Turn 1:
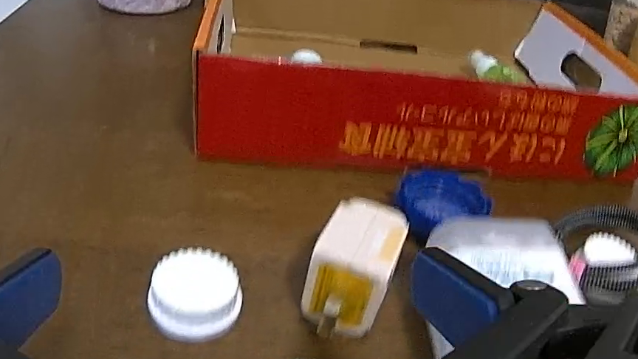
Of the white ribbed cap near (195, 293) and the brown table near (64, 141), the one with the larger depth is the brown table.
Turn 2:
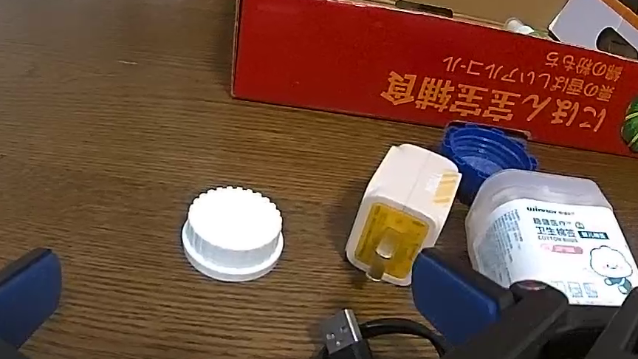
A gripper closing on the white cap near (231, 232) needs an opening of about 3.9 centimetres.
